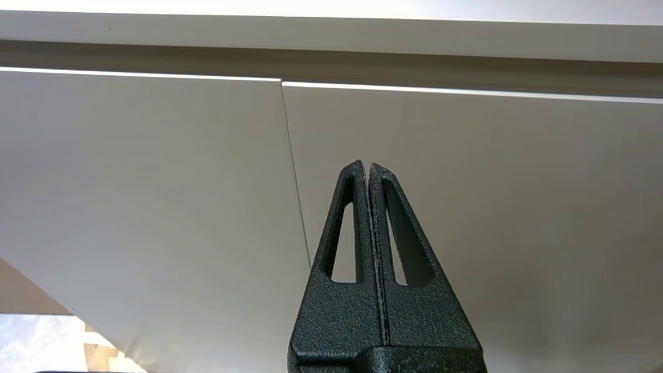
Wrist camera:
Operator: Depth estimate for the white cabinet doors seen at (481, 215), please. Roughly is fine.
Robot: The depth is 35 centimeters.
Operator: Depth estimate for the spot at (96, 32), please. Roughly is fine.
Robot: The depth is 29 centimeters.
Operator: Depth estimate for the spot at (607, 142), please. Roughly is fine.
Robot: The depth is 27 centimeters.
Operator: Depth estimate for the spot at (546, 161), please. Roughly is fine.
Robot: The depth is 29 centimeters.
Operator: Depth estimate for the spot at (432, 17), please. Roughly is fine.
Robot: The depth is 24 centimeters.
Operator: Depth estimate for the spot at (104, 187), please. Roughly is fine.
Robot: The depth is 41 centimeters.
